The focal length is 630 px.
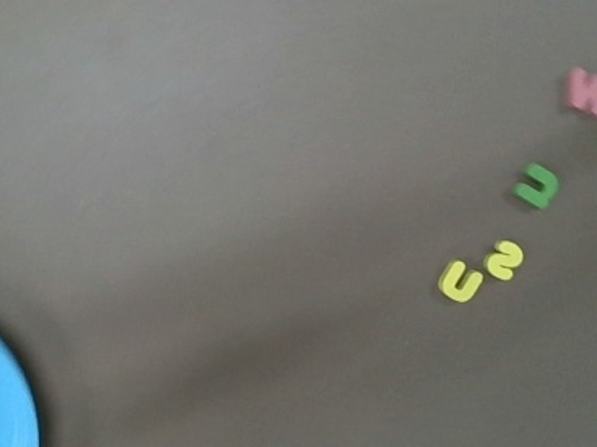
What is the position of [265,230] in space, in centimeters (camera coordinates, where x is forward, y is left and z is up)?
(40.8, 2.2, -0.4)

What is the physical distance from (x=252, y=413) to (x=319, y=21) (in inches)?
10.13

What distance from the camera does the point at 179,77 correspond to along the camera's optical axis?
0.389 meters

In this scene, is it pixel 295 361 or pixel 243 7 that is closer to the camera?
pixel 243 7

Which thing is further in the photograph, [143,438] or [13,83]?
[143,438]

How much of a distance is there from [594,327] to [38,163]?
1.267 ft

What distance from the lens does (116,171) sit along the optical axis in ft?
1.273

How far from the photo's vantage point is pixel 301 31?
1.309ft

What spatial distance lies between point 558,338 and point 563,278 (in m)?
0.042

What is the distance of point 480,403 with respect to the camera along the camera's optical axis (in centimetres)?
44.5

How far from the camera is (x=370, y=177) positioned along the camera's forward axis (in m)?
0.416

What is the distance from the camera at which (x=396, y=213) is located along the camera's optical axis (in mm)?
421

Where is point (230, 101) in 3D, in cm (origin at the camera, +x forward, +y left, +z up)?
(39.6, 4.3, 7.6)

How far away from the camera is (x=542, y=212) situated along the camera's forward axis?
438 mm

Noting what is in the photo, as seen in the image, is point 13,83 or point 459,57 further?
point 459,57

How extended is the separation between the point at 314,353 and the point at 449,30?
0.225m

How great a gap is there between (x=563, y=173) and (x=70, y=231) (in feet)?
1.060

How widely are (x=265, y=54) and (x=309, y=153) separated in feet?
0.222

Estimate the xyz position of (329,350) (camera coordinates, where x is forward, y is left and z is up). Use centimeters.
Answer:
(42.3, -2.0, -8.5)

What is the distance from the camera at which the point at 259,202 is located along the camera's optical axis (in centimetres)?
40.5

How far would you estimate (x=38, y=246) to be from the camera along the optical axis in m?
0.384
